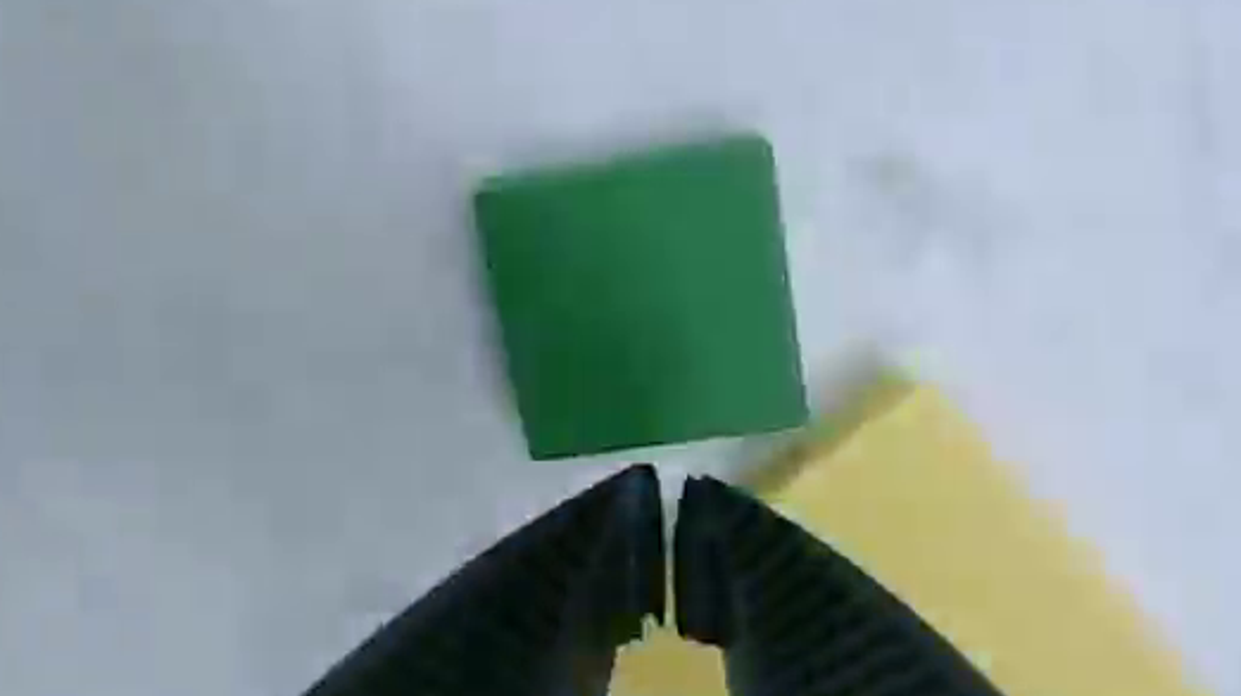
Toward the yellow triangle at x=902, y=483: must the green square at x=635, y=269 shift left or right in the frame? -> Right
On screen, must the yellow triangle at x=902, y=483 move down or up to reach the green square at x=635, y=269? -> Up
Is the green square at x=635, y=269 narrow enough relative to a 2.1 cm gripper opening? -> No
